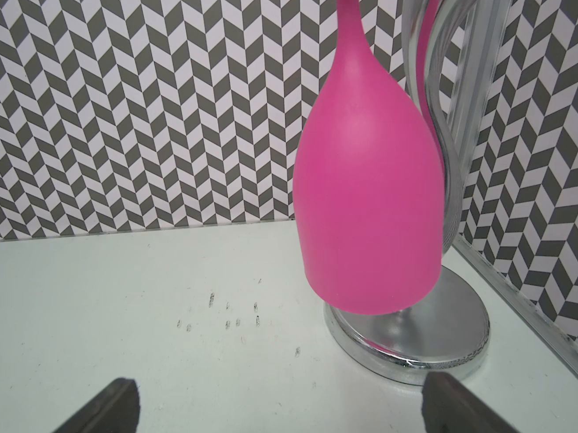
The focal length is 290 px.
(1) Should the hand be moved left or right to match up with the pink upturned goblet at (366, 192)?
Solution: right
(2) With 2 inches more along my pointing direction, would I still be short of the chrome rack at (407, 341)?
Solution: Yes.
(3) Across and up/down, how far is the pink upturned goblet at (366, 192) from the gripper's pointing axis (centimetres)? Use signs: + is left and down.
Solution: -4.6, -3.8
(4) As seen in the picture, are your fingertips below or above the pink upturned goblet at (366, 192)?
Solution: Below.
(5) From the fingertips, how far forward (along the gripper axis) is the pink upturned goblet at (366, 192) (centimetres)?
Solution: 6.1
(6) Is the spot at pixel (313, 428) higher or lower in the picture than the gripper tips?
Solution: Lower.
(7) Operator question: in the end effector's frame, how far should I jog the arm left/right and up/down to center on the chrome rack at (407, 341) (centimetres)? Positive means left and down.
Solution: -12.3, 11.2
